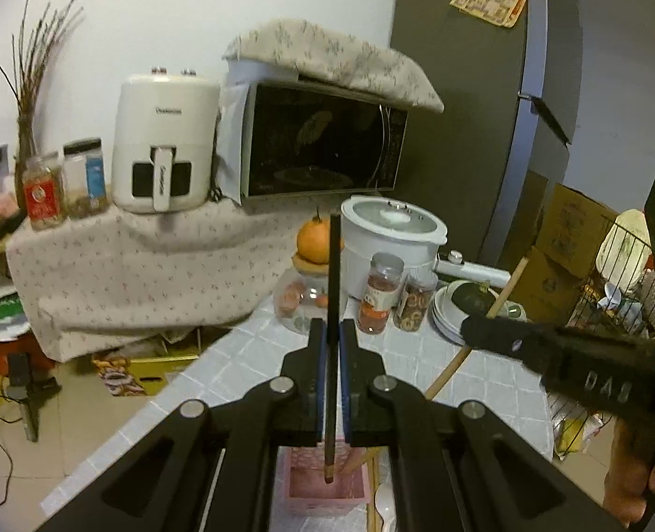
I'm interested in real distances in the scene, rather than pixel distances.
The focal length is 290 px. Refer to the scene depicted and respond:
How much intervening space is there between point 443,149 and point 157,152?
2.646 ft

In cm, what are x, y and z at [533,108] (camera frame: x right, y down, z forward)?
(56.2, -42.3, 54.5)

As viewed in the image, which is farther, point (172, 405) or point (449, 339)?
point (449, 339)

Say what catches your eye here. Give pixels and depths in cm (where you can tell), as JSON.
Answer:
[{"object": "dark chopstick", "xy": [333, 289]}, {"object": "microwave", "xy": [326, 144], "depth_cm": 61.0}, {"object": "pink utensil basket", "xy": [328, 487]}, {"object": "white spoon", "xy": [385, 515]}]

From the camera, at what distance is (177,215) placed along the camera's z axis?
1.790ft

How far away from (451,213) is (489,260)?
0.644ft

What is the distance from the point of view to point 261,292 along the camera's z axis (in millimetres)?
711

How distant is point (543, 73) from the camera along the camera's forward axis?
1.550ft

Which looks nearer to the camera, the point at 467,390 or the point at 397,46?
the point at 467,390

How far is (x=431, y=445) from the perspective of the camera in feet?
0.180

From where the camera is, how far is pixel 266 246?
0.705 metres

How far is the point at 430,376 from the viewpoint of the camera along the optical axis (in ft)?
1.491

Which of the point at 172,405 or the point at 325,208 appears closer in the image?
the point at 172,405

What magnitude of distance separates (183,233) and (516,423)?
2.425 feet

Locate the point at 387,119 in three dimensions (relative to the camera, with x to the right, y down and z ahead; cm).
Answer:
(15.5, -37.8, 66.8)

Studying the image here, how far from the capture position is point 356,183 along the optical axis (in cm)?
72.0

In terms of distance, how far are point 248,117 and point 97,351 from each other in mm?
619

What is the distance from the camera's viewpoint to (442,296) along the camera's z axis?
1.938 feet
